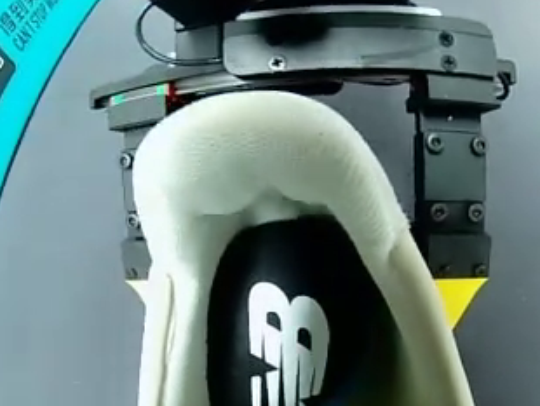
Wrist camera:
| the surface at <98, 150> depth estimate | 23.6 cm. |
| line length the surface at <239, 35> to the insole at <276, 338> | 9.0 cm. |
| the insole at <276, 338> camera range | 10.7 cm. |
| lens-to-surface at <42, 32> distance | 29.4 cm. |
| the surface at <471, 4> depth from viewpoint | 24.6 cm. |
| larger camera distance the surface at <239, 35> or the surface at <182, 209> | The surface at <239, 35>. |
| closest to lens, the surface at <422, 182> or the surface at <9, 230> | The surface at <422, 182>. |
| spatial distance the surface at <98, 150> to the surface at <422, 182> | 21.4 cm. |
